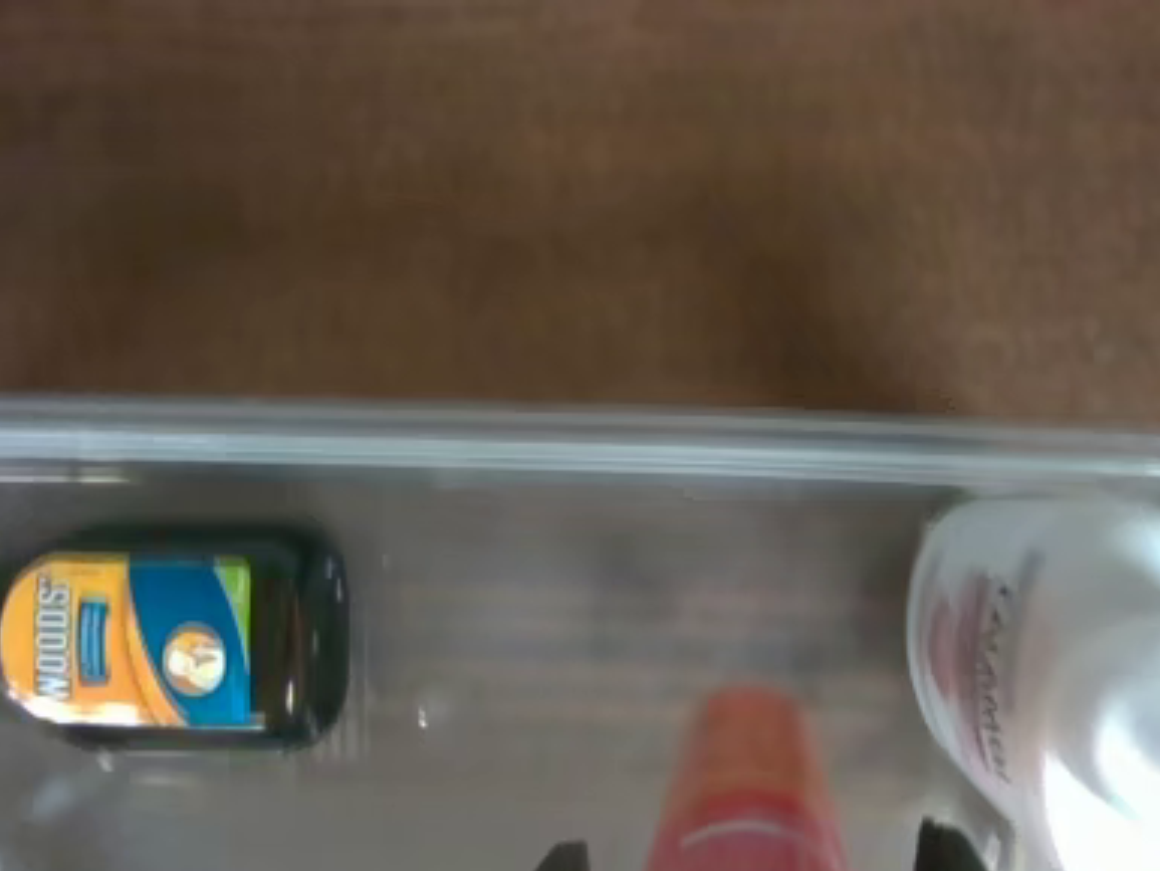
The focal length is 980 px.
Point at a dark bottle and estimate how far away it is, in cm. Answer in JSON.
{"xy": [155, 634], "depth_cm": 21.2}
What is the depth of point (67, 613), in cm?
21.3
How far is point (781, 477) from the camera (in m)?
0.24
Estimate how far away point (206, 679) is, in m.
0.21
